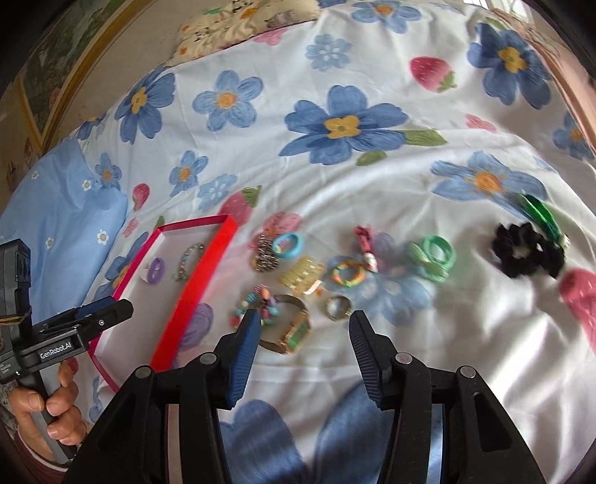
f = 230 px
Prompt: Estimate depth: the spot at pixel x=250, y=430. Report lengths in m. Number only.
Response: 0.134

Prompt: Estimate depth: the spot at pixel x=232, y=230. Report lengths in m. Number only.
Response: 0.318

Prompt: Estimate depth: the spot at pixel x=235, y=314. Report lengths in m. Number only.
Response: 0.227

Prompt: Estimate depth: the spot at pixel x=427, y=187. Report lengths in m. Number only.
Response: 0.252

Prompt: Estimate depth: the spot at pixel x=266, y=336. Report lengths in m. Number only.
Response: 0.198

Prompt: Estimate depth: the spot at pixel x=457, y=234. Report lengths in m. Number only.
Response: 0.190

